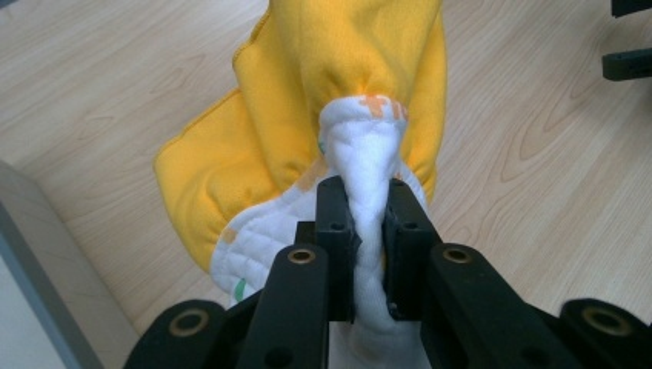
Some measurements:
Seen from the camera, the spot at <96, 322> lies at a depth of 17.9 centimeters.
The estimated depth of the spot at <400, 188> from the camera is 9.7 centimeters.
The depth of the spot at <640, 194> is 26.9 centimeters.
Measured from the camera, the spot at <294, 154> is 14.6 centimeters away.
